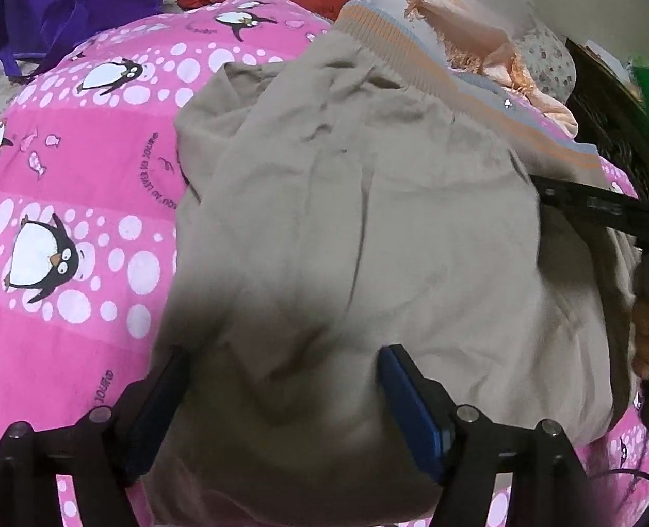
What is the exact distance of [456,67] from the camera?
54.5 cm

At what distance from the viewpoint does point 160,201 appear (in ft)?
0.50

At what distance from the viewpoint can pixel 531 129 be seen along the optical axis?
214 millimetres

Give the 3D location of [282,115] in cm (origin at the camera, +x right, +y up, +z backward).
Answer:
(-1.6, 6.3, -12.5)

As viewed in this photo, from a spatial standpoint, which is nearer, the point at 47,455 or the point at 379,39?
the point at 47,455

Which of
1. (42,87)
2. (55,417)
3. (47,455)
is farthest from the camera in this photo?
(42,87)

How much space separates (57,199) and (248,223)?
12.5 centimetres

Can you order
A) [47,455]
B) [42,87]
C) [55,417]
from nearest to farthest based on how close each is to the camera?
1. [47,455]
2. [55,417]
3. [42,87]

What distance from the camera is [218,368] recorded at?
0.354 ft

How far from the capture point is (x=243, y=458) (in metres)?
0.10

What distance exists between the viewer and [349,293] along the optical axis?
4.71 inches

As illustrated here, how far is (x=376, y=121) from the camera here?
6.03 inches

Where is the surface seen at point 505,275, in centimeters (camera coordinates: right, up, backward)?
(9.7, -0.6, -14.9)

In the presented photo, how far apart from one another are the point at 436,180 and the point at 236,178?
0.336 feet

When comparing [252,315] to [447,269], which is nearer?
[252,315]

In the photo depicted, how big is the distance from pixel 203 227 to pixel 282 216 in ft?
0.10

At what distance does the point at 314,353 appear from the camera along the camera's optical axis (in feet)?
0.37

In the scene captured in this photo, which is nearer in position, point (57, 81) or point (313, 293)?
point (313, 293)

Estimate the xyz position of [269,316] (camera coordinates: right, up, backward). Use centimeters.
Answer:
(-2.0, -1.9, -11.2)

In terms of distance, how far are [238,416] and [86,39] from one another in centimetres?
44.7

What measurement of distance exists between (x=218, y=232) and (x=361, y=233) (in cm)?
5.7

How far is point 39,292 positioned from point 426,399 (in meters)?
0.17

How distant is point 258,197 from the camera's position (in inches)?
4.67
